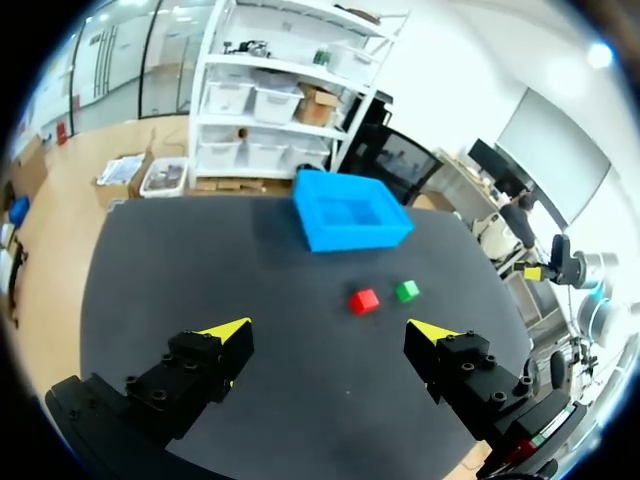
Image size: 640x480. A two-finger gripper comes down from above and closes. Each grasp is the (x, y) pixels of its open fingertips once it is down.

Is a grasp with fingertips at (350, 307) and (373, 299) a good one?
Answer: Yes

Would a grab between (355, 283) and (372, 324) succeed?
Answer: Yes

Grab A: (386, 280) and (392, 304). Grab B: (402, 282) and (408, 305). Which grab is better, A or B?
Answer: B

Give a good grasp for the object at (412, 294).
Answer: [[400, 280], [410, 307]]

